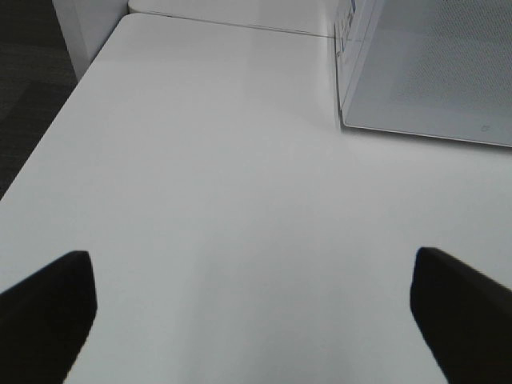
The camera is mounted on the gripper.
Prompt: What is the forward (approach-axis) distance from the jaw tips to the microwave at (x=432, y=72)? Reply in plain English.
Response: Counting only the direction the gripper points, the microwave at (x=432, y=72) is ahead of the jaw tips by 36.9 centimeters.

Prompt: Find the gripper-frame vertical offset from the pointing axis to the microwave at (x=432, y=72). Reply in plain English.
Response: The TCP, moving up or down in the tool frame to center on the microwave at (x=432, y=72), needs to go 1.9 centimeters up.

Prompt: How far should the hand move laterally to line up with the microwave at (x=432, y=72)? Reply in plain English.
Response: The side offset from the fingertips to the microwave at (x=432, y=72) works out to 21.1 centimeters right.

